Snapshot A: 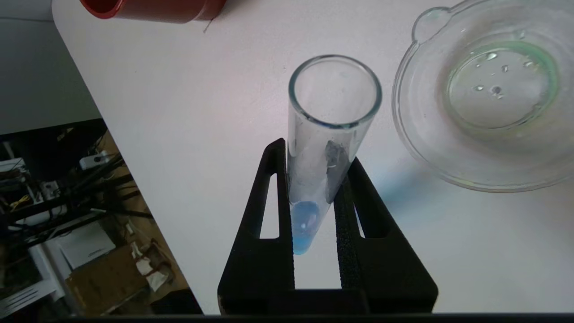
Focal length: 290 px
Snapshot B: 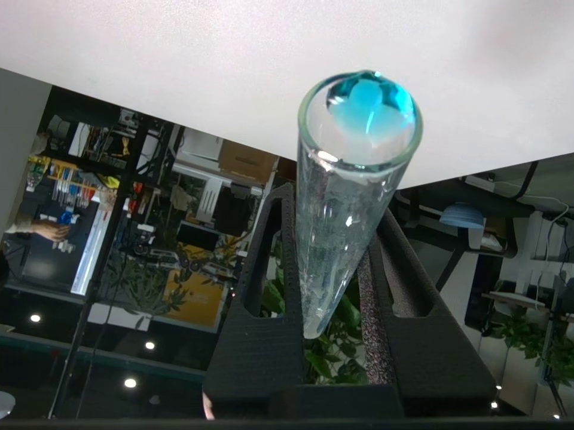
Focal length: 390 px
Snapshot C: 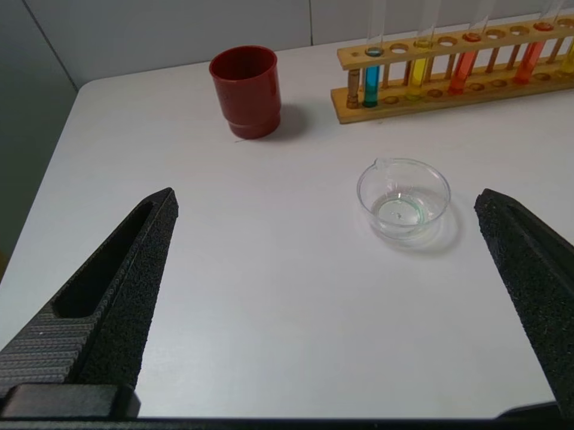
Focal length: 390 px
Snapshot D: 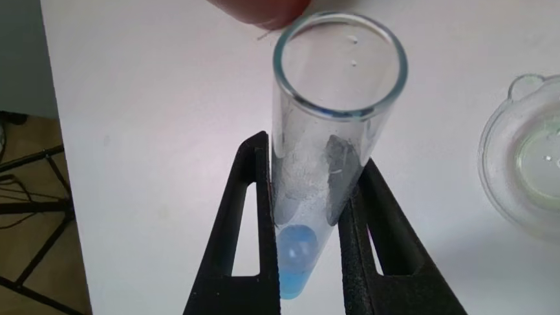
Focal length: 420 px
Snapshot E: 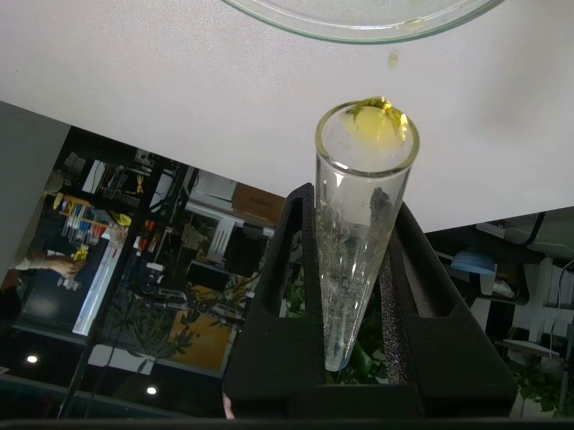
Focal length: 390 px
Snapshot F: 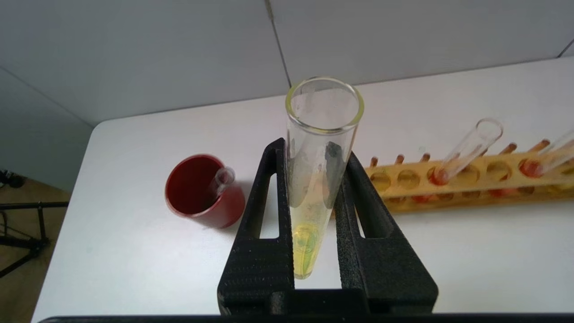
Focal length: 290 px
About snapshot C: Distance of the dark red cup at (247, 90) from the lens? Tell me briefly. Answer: Estimated at 0.44 m.
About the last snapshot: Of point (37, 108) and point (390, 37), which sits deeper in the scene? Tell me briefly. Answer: It's point (37, 108).
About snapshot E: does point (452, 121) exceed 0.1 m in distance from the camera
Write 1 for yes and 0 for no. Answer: 1
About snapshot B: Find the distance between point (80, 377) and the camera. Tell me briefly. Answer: Looks like 3.22 m.
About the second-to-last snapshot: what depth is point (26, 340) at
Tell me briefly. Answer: Depth: 3.22 m.
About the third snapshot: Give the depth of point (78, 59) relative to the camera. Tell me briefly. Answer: The camera is 0.62 m from point (78, 59).
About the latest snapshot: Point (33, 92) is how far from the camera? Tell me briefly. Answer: Close to 0.48 m.
